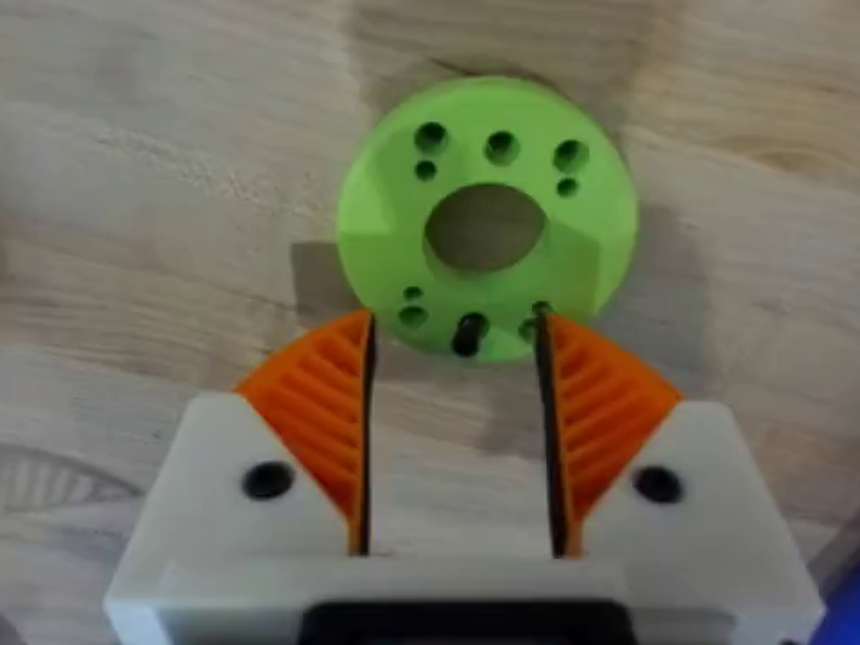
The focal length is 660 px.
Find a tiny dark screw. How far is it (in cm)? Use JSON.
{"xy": [466, 334], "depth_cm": 20.3}
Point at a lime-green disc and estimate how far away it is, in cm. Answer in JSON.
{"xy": [386, 224], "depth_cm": 18.9}
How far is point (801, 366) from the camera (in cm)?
24.3
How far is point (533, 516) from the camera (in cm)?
28.2
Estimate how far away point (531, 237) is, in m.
0.210
